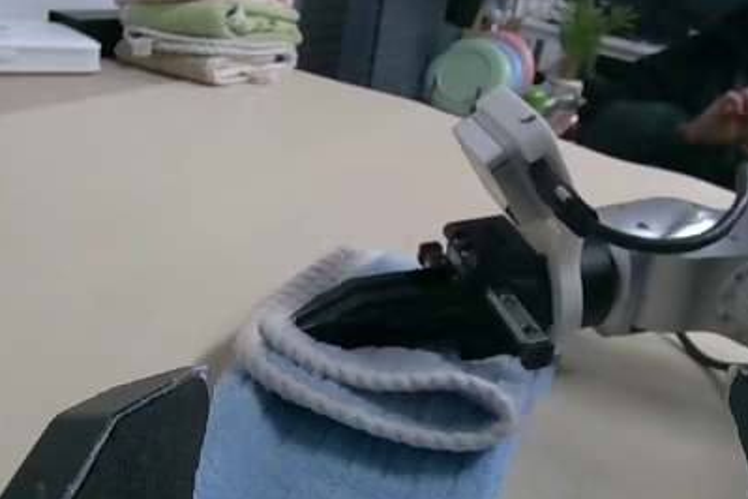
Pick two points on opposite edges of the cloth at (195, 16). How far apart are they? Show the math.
True span ≈ 17.9 cm
Edge pixels: (122, 11), (295, 23)
Span in the image = √((295 - 122)² + (23 - 11)²) = 173 px
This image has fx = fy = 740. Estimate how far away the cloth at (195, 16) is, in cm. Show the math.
Distance = focal length · true span / span in the image = 740 · 17.9 / 173 = 76.6 cm
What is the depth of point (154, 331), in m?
0.31
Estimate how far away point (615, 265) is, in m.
0.30
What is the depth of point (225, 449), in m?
0.23
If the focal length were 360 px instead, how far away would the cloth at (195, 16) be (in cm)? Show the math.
Distance = focal length · true span / span in the image = 360 · 17.9 / 173 = 37.2 cm
